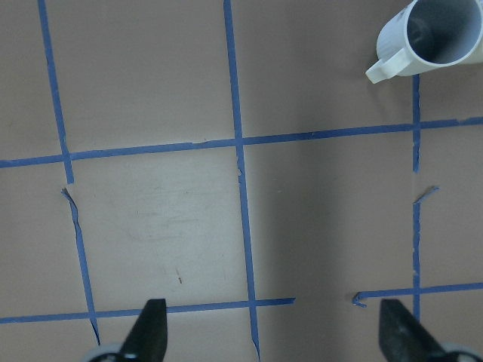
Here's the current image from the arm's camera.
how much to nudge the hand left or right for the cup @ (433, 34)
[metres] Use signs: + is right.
+0.228
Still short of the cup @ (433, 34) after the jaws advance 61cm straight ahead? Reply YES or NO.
NO.
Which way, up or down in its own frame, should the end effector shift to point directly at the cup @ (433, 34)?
up
